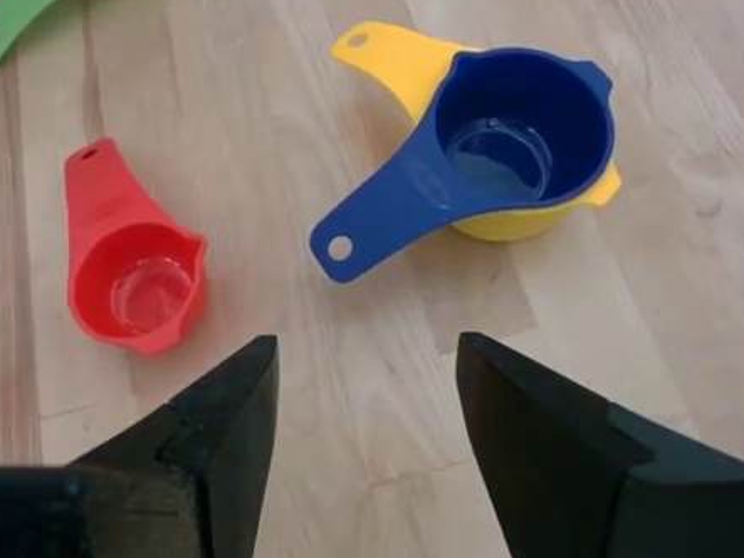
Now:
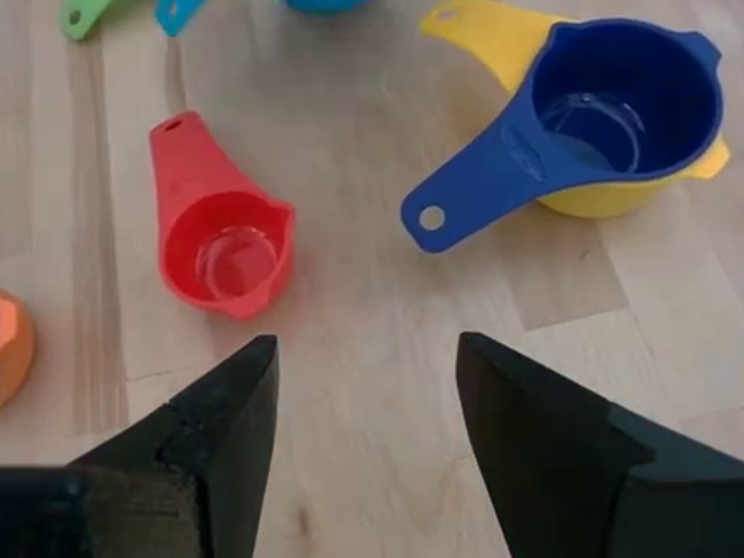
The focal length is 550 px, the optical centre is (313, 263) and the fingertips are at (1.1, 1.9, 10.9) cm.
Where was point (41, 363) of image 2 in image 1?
out of view
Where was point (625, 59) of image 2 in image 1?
[525, 87]
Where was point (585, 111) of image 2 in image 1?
[492, 136]
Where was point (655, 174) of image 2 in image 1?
[554, 201]
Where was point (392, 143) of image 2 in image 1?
[307, 170]
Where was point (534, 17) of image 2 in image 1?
[438, 45]
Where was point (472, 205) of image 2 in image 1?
[379, 234]
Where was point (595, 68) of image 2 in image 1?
[498, 95]
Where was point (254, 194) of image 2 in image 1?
[167, 225]
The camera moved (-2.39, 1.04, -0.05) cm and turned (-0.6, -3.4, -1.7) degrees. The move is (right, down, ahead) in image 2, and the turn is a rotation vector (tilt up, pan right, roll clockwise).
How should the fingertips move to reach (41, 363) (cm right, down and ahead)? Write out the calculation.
In image 1: out of view, so can't triangulate
Estimated depth: about 26.4 cm
Right of the camera: about -13.2 cm
Down from the camera: about 4.9 cm
Offset = (right, down, depth) - fingertips = (-13.2, 4.9, 26.4) - (1.1, 1.9, 10.9) = (-14.3, 3.0, 15.5) cm
Between the fingers? no
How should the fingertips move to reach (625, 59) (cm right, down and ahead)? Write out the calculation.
In image 1: (525, 87)
Lens distortion: small
With the camera's turn undone = (525, 87) rotated by (0.6, 3.4, 1.7) degrees = (570, 83)
Shift in x = 570 - 625 = -55 px
Pixels from centre = 570 - 313 = 257 px
Depth = (focal length * move right - pixels from centre * move ahead) / shift = (550 * (-2.39) - 257 * (-0.05)) / (-55) = (-1314.5 - (-12.85)) / (-55) = -1301.65 / (-55) = 23.7 cm
Right of the camera: about 13.7 cm
Down from the camera: about -8.8 cm
Offset = (right, down, depth) - fingertips = (13.7, -8.8, 23.7) - (1.1, 1.9, 10.9) = (12.6, -10.7, 12.8) cm
Between the fingers? no
